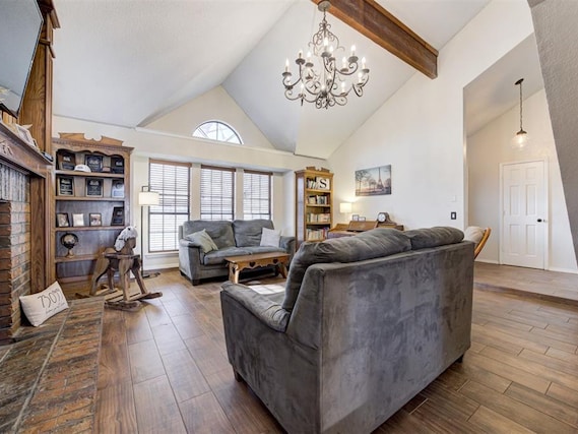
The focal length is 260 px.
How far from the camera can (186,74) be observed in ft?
11.9

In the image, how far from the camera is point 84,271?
3658 millimetres

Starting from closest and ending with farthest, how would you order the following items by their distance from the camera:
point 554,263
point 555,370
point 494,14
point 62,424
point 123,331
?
1. point 62,424
2. point 555,370
3. point 123,331
4. point 494,14
5. point 554,263

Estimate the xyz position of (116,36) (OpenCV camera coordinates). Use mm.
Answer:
(-1796, -1876, 2651)

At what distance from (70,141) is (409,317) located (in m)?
4.34

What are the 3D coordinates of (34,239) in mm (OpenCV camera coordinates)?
(-2125, 187, 2112)

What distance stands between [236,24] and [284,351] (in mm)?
3652

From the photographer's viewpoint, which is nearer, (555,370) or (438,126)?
(555,370)

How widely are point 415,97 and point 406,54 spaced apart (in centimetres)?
103

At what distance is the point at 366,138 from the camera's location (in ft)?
18.4

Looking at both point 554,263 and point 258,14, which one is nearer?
point 258,14

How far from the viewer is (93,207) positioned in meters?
3.75

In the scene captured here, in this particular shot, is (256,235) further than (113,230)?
Yes

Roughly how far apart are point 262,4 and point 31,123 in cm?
272

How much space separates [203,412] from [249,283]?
2.61m

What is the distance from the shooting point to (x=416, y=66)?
4055 millimetres

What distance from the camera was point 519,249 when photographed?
4934mm

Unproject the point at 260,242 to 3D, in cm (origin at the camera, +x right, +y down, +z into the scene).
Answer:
(-55, 49, 496)

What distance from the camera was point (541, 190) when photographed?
466 cm

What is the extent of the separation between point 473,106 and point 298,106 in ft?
10.1

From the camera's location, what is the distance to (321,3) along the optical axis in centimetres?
273

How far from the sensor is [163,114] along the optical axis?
15.0 feet

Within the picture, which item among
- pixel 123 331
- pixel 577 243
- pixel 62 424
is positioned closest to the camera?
pixel 62 424
